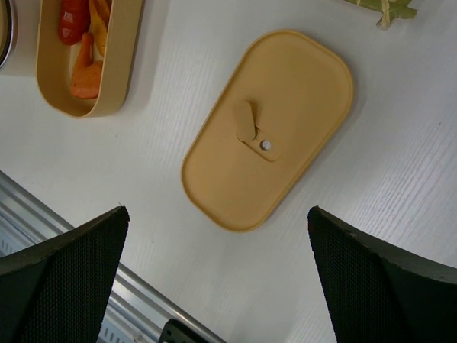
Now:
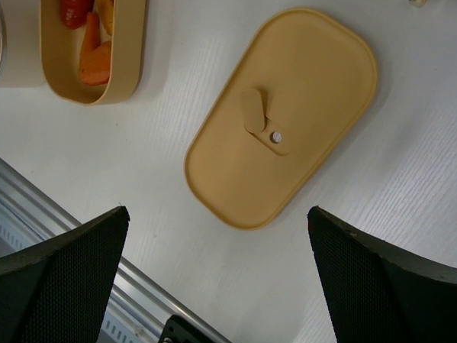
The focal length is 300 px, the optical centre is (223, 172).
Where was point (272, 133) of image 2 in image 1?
[262, 141]
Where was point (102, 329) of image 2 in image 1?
[101, 336]
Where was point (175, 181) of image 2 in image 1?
[172, 188]
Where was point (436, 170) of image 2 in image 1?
[408, 172]
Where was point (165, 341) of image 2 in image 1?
out of view
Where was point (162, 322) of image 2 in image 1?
[160, 327]
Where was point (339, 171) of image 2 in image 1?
[324, 175]
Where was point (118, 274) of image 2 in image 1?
[116, 280]
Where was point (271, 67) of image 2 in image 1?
[260, 82]
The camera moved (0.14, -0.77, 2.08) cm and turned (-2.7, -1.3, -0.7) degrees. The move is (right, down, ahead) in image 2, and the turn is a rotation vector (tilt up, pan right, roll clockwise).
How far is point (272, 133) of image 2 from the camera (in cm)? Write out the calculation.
Same point in image 1: (262, 141)
Lens distortion: small
With the camera's turn undone = (262, 141) rotated by (2.7, 1.3, 0.7) degrees = (270, 127)
Parallax in y = 127 − 133 = -6 px, too small to triangulate
Depth ≈ 25.1 cm
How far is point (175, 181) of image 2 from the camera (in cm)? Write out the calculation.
Same point in image 1: (172, 188)
Lens distortion: small
With the camera's turn undone = (172, 188) rotated by (2.7, 1.3, 0.7) degrees = (179, 173)
Parallax in y = 173 − 181 = -8 px, too small to triangulate
Depth ≈ 31.2 cm
